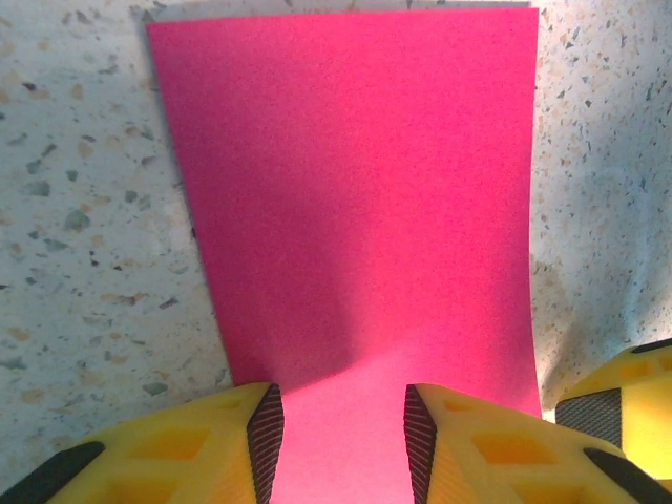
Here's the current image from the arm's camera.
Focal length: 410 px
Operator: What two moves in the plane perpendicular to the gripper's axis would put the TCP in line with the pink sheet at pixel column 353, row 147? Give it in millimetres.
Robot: 2 right, 53 up
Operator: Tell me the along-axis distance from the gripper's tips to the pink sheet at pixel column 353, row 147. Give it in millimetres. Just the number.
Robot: 22
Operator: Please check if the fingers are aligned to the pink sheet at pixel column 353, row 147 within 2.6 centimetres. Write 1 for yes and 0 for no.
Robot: 0
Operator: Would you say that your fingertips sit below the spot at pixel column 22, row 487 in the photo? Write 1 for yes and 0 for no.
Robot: 0
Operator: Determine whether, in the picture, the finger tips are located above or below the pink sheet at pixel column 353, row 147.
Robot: below
